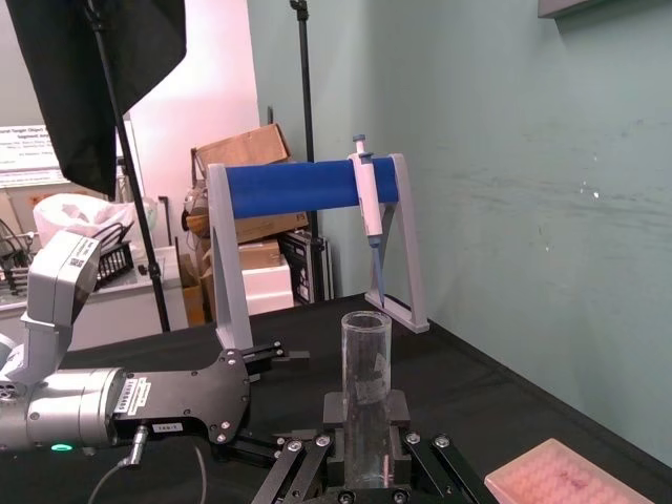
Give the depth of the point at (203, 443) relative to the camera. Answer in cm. Somewhere near 44.0 cm.
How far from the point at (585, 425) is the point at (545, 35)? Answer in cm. The distance is about 64.8 cm.
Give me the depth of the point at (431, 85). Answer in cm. Approximately 102.5 cm.
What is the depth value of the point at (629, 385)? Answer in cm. Close to 69.4 cm.
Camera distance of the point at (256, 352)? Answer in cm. Approximately 36.6 cm.
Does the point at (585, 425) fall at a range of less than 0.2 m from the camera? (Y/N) N.
